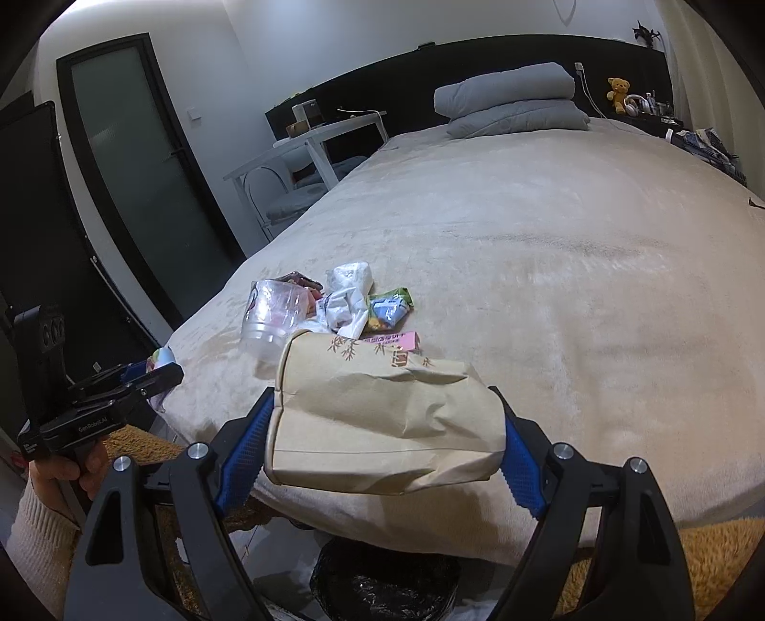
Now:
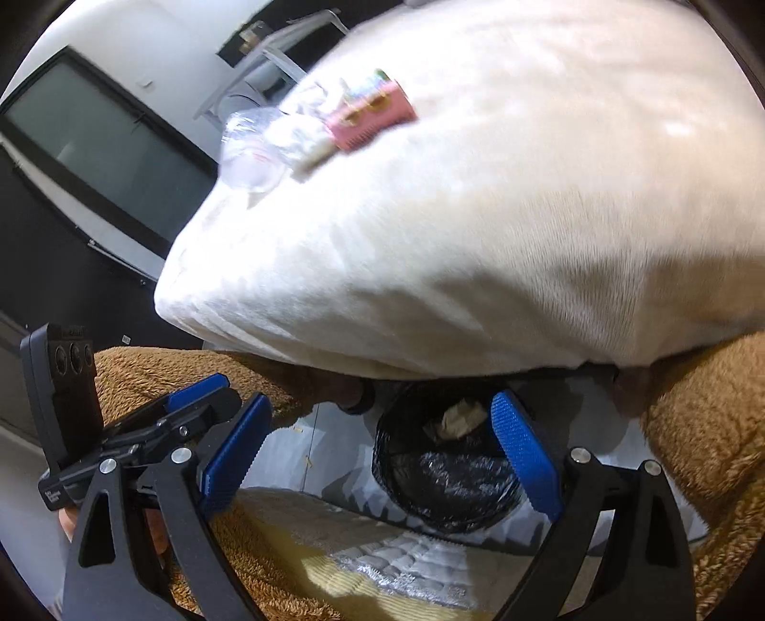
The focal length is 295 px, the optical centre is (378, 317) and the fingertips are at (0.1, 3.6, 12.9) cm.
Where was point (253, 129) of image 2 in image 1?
[277, 311]
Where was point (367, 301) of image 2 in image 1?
[346, 516]
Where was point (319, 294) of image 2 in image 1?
[311, 499]
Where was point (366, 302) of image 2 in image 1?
[345, 516]
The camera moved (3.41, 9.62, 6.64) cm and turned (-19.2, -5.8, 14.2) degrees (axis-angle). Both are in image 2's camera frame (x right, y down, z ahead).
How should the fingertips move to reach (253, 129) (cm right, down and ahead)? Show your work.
Match in image 1: (277, 311)
Lens distortion: too large to triangulate
Depth by eye ≈ 21.6 cm
Right of the camera ≈ -11.8 cm
Down from the camera ≈ -17.6 cm
Offset = (right, down, depth) − fingertips = (-11.8, -17.6, 21.6) − (0.1, 3.6, 12.9) = (-11.9, -21.2, 8.7) cm
Between the fingers? no
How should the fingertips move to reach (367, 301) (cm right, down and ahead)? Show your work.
Match in image 1: (346, 516)
Lens distortion: too large to triangulate
Depth by eye ≈ 17.3 cm
Right of the camera = (x − centre x) × depth / focal length = (367 − 378) × 17.3 / 295 = -0.6 cm
Down from the camera = (y − centre y) × depth / focal length = (301 − 317) × 17.3 / 295 = -0.9 cm
Offset = (right, down, depth) − fingertips = (-0.6, -0.9, 17.3) − (0.1, 3.6, 12.9) = (-0.7, -4.5, 4.4) cm
Between the fingers? no
